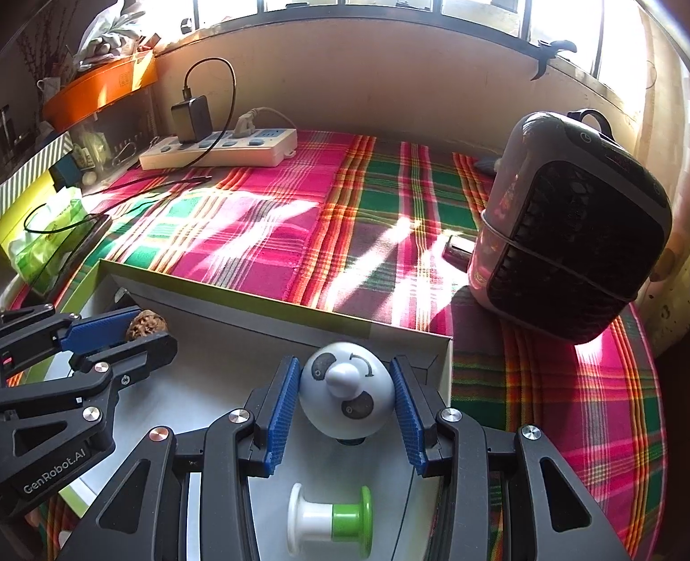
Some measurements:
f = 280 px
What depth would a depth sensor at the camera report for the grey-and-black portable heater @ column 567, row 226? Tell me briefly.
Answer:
The camera is 9.9 centimeters from the grey-and-black portable heater @ column 567, row 226.
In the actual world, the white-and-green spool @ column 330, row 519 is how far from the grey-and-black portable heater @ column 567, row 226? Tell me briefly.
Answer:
Looks like 16.2 centimeters.
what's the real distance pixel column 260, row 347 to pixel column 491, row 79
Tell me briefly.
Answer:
Estimated: 44.8 centimeters.
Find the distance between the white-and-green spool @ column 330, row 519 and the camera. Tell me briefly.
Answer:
Depth: 7.2 centimeters.
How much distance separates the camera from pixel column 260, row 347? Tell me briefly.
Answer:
The depth is 14.5 centimeters.
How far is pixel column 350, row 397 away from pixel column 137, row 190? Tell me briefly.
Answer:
Roughly 38.2 centimeters.
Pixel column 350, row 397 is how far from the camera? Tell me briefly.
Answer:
It's about 10.0 centimeters away.
